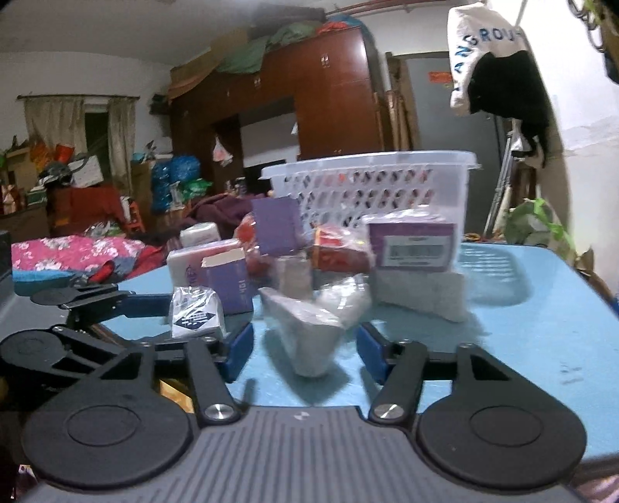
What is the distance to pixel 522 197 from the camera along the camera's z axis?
4.199 ft

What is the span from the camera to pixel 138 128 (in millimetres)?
3259

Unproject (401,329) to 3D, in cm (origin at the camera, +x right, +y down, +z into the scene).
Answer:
(6.7, 5.1, 19.3)

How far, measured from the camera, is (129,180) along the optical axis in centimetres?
324.4

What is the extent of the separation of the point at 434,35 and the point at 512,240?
8.885ft

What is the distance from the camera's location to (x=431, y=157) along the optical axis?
25.3cm

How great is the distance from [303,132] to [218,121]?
1169 millimetres

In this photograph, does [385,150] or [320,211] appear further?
[385,150]

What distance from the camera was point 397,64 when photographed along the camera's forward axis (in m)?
2.408

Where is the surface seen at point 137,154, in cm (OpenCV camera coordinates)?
(-229.7, -140.0, 323.5)

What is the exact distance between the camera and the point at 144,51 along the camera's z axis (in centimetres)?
279.1

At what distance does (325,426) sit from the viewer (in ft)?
0.177

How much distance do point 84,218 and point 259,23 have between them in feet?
9.415

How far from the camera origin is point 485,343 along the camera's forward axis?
15.7 centimetres

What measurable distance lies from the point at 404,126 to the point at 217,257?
2.788 m

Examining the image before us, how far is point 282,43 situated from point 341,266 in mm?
3071

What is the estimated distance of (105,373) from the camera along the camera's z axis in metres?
0.063

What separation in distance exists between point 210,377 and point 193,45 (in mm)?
4452

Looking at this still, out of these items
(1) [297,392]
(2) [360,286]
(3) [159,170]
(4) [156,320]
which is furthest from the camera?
(3) [159,170]

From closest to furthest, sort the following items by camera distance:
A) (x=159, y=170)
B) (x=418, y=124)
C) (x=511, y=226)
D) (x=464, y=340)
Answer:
(x=464, y=340), (x=511, y=226), (x=418, y=124), (x=159, y=170)

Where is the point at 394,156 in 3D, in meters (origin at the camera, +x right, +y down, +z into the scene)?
(0.089, -0.104, 0.273)

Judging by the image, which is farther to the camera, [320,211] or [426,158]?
[320,211]

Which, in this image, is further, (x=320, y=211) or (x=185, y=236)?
(x=320, y=211)
